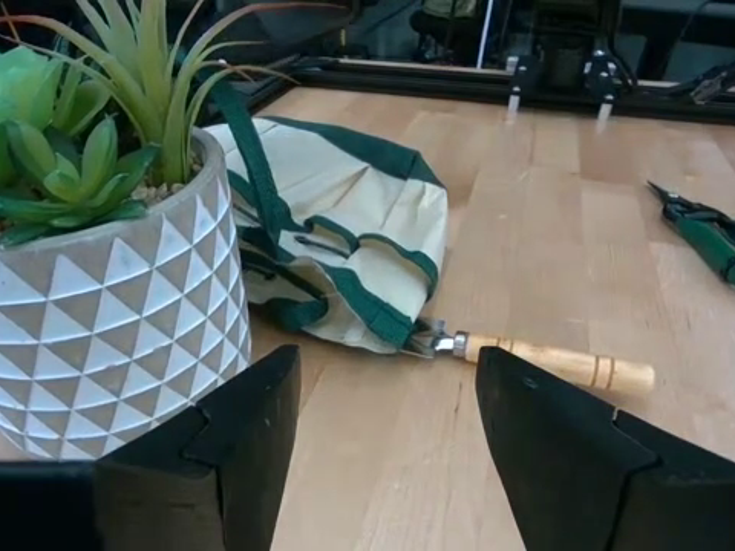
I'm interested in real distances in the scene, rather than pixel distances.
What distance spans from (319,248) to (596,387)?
16.7 centimetres

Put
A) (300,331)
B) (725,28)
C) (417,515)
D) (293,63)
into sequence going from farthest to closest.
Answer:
(725,28), (293,63), (300,331), (417,515)

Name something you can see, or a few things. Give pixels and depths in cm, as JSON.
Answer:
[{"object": "white patterned pot", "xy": [77, 331], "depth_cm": 16.6}]

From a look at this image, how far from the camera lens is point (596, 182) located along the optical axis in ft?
1.574

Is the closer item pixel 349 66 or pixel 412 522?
pixel 412 522

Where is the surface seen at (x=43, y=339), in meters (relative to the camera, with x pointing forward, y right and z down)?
(0.163, -0.111, 0.022)

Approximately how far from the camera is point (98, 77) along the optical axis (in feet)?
0.592

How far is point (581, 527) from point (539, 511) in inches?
0.46

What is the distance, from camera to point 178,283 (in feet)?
0.603

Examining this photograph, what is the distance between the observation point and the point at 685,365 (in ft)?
0.943

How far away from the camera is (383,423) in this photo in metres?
0.249

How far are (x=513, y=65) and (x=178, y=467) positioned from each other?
73.8cm

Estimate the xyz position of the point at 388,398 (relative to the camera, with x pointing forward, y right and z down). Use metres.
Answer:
(0.261, 0.011, 0.065)

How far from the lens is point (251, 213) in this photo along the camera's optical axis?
26.6 cm

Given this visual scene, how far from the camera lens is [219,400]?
75 millimetres

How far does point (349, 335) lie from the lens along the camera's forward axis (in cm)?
27.8

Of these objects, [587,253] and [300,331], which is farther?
[587,253]

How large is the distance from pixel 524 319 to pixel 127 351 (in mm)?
232
